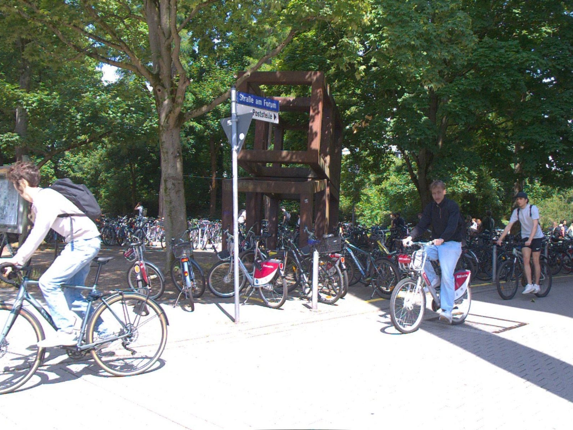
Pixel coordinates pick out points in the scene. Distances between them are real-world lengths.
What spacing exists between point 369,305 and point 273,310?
161 centimetres

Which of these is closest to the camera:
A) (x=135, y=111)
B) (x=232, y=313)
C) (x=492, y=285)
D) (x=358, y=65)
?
(x=232, y=313)

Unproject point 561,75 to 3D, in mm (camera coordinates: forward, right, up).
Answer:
(13588, 6523, 3158)

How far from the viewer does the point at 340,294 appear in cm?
903

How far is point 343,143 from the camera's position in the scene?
2167cm

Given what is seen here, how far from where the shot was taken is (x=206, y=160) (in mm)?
44068

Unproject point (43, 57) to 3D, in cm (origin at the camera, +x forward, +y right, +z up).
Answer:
(1189, -496, 306)

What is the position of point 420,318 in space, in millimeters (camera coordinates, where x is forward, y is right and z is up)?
(8162, 1902, -1392)

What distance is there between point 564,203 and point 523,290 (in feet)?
165

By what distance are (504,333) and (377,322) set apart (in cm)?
160

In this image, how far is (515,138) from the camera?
1394cm

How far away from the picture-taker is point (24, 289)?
1026 centimetres

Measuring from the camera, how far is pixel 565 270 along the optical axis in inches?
721

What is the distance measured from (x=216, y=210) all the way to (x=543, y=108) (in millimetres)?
32558

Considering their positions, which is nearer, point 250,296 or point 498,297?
point 250,296

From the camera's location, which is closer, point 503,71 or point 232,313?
point 232,313

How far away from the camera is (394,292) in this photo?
1027cm

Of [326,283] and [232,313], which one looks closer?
[232,313]

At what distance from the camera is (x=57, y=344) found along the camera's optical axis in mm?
6123

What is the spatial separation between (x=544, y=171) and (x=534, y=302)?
22.9 feet

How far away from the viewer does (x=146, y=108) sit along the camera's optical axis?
63.3 feet

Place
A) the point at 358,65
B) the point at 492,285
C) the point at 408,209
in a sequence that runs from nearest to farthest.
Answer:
the point at 358,65, the point at 492,285, the point at 408,209

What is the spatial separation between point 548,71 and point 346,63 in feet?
23.0
